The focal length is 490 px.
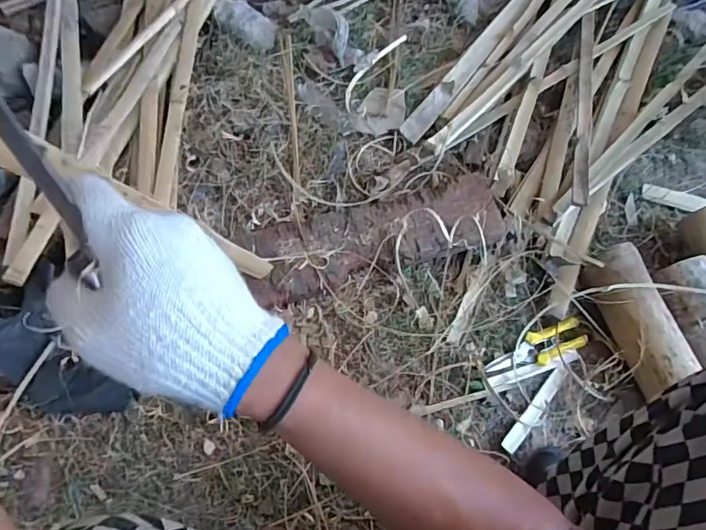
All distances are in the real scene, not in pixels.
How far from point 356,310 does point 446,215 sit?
7.80 inches

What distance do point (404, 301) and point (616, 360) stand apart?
0.32 metres

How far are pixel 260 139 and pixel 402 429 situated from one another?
0.68 m

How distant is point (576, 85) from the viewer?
89.7 cm

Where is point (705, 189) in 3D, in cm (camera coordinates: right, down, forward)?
(65.0, -13.7, 86.3)

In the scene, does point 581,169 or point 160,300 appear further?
point 581,169

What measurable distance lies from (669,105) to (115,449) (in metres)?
1.07

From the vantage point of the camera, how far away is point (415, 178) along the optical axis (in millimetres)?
838

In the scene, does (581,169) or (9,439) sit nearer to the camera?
(9,439)

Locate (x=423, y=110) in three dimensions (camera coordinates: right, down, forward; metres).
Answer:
(0.127, -0.265, 0.865)

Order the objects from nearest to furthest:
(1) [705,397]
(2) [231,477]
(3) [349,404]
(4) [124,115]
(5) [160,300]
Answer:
(5) [160,300]
(3) [349,404]
(1) [705,397]
(2) [231,477]
(4) [124,115]

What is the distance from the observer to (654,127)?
84.9 cm

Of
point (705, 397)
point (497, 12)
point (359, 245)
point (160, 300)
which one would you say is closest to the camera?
point (160, 300)

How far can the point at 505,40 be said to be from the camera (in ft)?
3.11

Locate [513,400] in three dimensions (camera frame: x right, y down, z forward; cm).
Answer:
(24.0, 20.1, 70.1)

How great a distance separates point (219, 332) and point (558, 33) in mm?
966

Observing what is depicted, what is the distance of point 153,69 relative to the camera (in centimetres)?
89.3

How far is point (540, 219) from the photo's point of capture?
0.76 metres

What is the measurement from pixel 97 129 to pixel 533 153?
709mm

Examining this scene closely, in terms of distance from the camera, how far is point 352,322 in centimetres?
72.6

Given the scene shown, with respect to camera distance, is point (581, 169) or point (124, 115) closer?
point (581, 169)

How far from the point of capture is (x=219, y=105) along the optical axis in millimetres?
889

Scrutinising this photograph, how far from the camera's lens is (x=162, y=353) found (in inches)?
9.81
